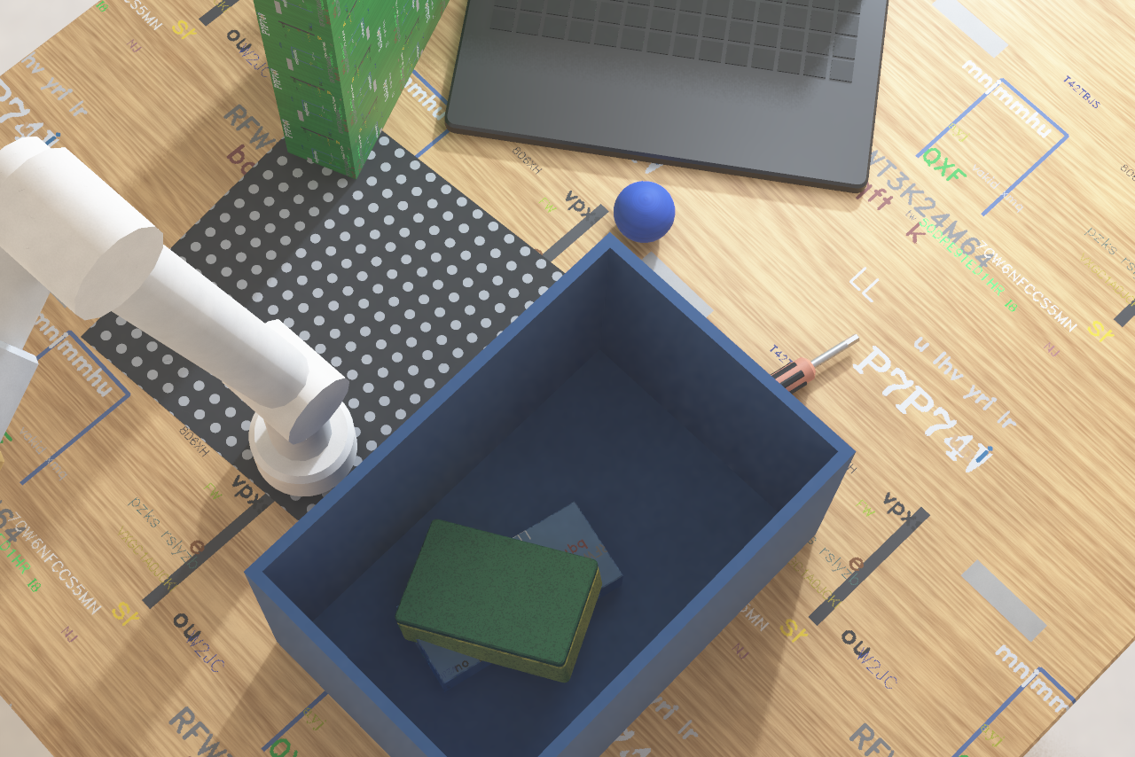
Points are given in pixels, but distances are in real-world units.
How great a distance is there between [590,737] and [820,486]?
19.8cm

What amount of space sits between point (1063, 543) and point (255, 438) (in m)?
0.538

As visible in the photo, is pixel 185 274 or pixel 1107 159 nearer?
pixel 185 274

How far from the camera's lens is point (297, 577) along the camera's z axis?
1.210 meters

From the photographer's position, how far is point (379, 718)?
3.816ft

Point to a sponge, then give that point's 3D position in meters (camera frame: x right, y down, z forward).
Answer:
(500, 599), at (-0.042, 0.138, 1.261)

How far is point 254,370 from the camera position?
1121mm

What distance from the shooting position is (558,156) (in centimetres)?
143.6

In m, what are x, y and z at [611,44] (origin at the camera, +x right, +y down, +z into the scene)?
(0.032, -0.240, 1.454)

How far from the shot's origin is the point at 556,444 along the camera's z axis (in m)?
1.355

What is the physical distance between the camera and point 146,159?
4.683 ft

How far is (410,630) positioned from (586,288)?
24.2cm

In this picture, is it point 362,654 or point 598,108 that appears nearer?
point 362,654

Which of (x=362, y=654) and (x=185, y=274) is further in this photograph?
(x=362, y=654)

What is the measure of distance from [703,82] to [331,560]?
1.488 ft

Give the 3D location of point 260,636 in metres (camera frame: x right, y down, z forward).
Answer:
(-0.199, 0.167, 1.307)

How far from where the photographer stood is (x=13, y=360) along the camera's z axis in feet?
3.331

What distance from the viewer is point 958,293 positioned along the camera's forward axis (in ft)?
4.610
